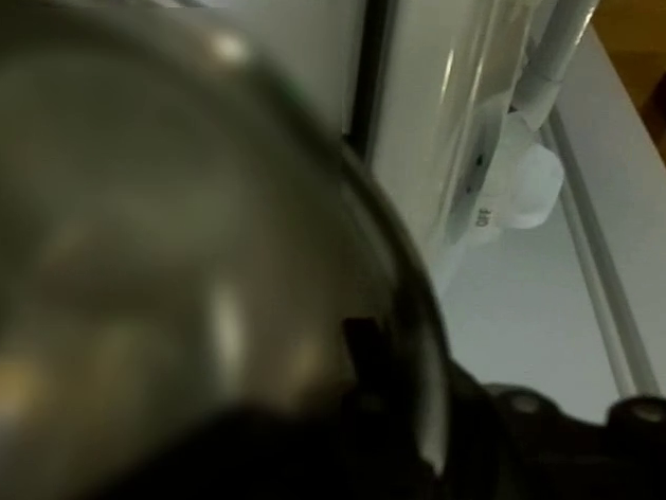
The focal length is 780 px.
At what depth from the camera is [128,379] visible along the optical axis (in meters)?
0.21

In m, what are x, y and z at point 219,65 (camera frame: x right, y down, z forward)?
(-0.018, -0.030, 0.125)

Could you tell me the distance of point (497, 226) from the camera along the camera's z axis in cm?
34.5

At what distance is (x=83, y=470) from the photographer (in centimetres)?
21.4

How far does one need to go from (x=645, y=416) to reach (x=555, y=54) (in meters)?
0.33

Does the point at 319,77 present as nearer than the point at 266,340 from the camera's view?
No

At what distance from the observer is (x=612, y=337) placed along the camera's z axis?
0.48 m

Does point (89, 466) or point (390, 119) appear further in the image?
point (390, 119)

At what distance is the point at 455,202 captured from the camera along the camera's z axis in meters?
0.34

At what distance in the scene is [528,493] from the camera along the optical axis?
101mm

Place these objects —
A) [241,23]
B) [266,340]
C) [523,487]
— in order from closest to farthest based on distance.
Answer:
[523,487]
[266,340]
[241,23]

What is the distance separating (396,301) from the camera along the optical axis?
0.14m

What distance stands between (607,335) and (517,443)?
1.278ft

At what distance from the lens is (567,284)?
0.52 metres

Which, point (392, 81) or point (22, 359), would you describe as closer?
point (22, 359)

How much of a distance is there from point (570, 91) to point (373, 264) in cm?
62.3

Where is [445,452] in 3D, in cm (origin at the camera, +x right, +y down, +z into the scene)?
(1.9, 3.5, 13.3)

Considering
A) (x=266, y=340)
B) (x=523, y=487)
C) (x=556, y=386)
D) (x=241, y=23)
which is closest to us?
(x=523, y=487)

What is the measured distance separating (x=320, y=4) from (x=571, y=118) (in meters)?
0.47

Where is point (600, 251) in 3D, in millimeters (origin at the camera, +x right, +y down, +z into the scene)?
(177, 2, 547)

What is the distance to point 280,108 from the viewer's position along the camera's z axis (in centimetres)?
13.0

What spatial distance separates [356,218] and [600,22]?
3.876ft

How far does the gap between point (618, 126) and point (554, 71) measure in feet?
0.91
